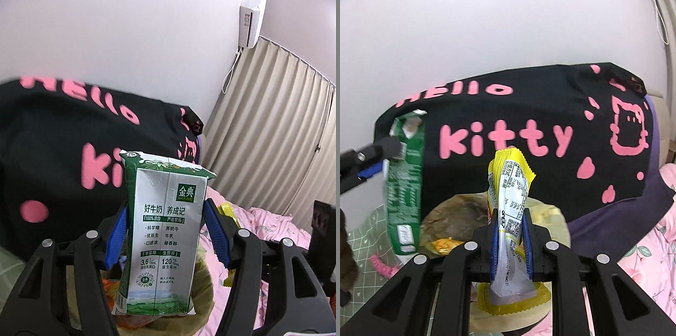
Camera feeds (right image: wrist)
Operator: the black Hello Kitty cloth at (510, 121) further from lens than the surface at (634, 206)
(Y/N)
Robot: N.
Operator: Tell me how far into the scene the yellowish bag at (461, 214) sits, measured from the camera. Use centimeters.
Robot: Roughly 29 centimeters.
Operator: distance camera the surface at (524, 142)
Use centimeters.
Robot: Roughly 32 centimeters.
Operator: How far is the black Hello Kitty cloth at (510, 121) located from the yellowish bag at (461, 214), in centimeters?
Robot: Roughly 20 centimeters.
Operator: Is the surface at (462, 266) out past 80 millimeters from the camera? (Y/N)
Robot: N.
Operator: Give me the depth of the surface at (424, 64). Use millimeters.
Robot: Roughly 295 millimeters.
